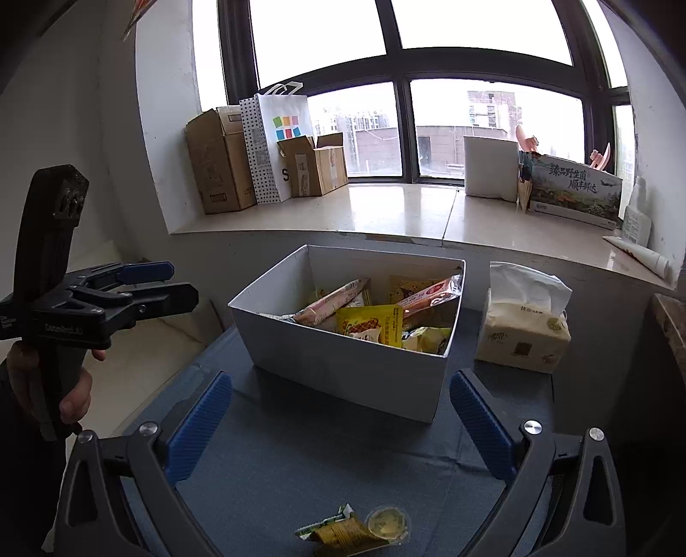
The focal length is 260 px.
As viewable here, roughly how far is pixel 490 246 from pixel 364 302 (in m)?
0.233

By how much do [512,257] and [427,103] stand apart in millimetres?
714

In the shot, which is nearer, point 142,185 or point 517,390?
point 517,390

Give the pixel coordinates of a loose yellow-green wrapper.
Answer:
(339, 531)

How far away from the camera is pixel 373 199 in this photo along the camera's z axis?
27.65 inches

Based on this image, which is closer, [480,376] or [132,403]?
[480,376]

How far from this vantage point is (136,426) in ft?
0.973

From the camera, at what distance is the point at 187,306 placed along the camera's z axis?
0.483 feet

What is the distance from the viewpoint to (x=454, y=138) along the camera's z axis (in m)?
0.746

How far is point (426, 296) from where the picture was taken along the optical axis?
333 mm

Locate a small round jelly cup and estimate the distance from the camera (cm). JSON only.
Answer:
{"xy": [388, 521], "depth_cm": 18.7}

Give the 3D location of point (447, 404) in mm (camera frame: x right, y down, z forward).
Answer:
(140, 138, 298)

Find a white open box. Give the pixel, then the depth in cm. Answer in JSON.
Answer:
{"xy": [352, 364], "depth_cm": 28.0}

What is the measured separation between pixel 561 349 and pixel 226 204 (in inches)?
39.95

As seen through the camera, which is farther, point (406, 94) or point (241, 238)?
point (406, 94)

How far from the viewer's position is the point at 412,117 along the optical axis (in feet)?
2.468

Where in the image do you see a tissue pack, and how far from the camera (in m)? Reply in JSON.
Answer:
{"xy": [523, 326], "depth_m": 0.284}

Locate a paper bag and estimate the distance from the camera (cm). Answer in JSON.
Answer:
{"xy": [279, 142], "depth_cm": 76.1}

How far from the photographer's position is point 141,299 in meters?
0.121

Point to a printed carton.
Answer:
(575,193)

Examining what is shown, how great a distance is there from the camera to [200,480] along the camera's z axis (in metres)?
0.236

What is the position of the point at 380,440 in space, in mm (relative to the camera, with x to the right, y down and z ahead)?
(49, 169, 275)

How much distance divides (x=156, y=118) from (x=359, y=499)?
45.89 inches
